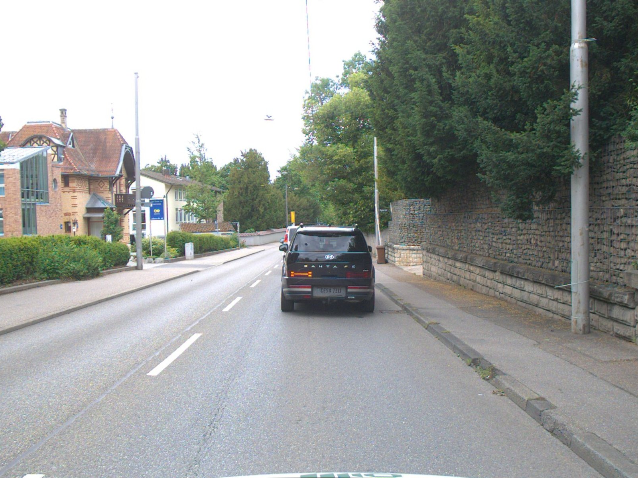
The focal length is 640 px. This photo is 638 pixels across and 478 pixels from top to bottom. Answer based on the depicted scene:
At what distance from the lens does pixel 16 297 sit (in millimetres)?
16798

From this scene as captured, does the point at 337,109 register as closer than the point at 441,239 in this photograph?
No

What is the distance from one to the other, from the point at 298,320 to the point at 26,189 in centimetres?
3703

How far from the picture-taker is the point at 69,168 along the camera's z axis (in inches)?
2029

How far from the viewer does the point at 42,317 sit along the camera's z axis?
12828mm

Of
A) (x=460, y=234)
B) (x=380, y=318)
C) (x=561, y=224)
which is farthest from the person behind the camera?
(x=460, y=234)

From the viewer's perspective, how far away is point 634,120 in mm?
7848

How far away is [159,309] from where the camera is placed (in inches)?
544

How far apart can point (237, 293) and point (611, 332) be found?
10.2m

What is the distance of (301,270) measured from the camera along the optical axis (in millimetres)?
12011

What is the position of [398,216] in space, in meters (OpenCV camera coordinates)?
(3.97, -1.09, 32.09)

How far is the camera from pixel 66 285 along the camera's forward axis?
20.3 meters

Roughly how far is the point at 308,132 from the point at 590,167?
1447 inches

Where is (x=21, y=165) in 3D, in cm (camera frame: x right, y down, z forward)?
(-1955, -458, 4224)

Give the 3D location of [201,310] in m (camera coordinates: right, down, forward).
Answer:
(-2.39, 1.39, 13.15)

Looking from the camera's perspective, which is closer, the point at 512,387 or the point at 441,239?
the point at 512,387

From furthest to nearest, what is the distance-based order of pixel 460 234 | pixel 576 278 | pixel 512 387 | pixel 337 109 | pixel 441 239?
pixel 337 109
pixel 441 239
pixel 460 234
pixel 576 278
pixel 512 387

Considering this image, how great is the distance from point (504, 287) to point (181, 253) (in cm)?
3286

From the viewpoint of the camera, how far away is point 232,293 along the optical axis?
663 inches

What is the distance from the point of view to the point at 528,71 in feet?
30.7

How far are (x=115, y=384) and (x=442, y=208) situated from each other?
16105 millimetres

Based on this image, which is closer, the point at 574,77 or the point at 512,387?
the point at 512,387

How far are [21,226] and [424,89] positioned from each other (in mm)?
35927
